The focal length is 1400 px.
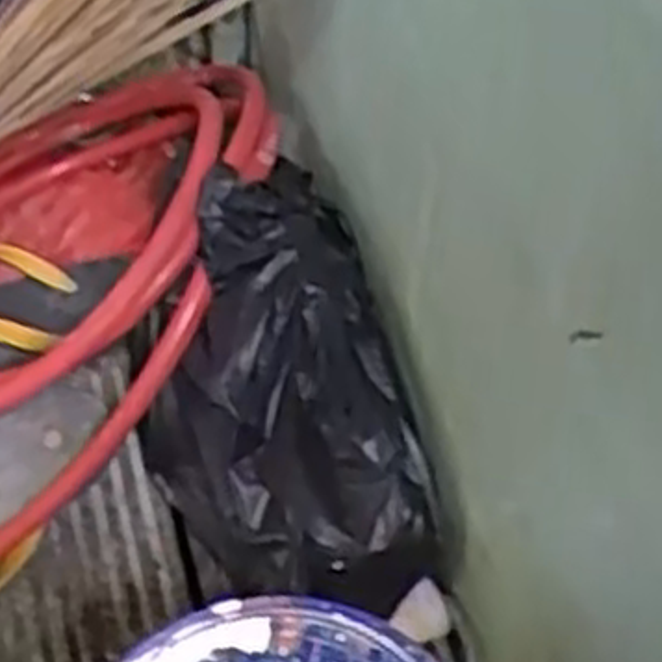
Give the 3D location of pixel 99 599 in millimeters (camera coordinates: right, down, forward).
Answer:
(-155, 179, 936)

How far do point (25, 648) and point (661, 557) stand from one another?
493 mm

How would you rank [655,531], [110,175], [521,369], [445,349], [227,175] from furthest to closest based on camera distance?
1. [110,175]
2. [227,175]
3. [445,349]
4. [521,369]
5. [655,531]

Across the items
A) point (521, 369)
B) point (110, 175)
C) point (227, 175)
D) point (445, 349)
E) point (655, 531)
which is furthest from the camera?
point (110, 175)

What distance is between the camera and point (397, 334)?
2.806ft

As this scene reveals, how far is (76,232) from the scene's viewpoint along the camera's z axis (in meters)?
1.057

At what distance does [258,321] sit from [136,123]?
0.336m

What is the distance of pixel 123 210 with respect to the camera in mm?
1069

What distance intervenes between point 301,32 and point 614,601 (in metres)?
0.436

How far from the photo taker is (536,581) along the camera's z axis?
698mm

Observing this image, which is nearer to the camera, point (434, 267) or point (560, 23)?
point (560, 23)

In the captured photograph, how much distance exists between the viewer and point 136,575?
944 mm

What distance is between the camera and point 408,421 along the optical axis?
0.839 metres

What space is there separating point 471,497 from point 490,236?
164mm

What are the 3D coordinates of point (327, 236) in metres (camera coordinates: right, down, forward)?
(-0.002, -0.061, 0.898)

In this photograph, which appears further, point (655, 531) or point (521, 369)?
point (521, 369)

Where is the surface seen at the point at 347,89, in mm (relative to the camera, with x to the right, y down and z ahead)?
(10, -144, 836)

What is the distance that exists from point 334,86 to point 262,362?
6.92 inches

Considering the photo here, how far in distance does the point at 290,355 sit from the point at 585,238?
30.8 cm

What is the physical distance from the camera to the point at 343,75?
0.836m

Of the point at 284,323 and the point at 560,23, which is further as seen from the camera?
the point at 284,323

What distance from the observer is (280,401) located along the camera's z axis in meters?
0.836

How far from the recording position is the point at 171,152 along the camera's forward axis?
1123 millimetres
